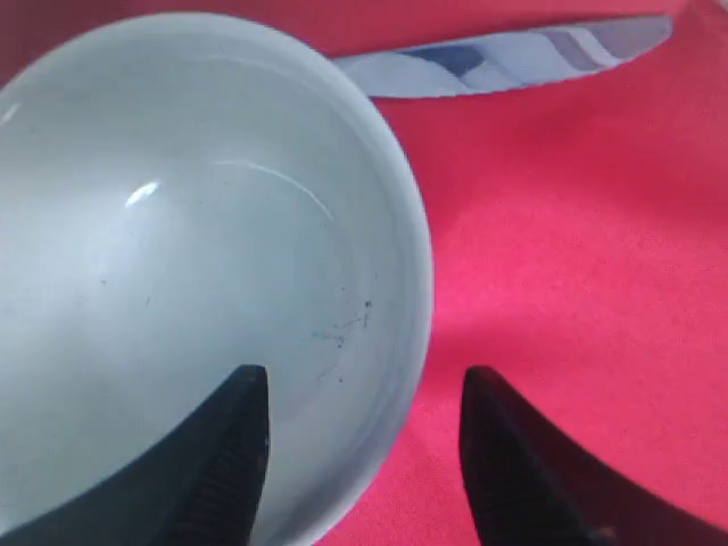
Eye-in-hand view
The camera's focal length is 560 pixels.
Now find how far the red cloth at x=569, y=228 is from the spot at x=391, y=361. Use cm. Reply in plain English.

Straight line: 7.1 cm.

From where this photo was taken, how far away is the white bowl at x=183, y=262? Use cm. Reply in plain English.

I'd estimate 17.2 cm.

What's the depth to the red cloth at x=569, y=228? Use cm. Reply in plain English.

It's about 15.5 cm away.

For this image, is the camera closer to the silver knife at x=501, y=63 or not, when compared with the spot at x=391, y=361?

No

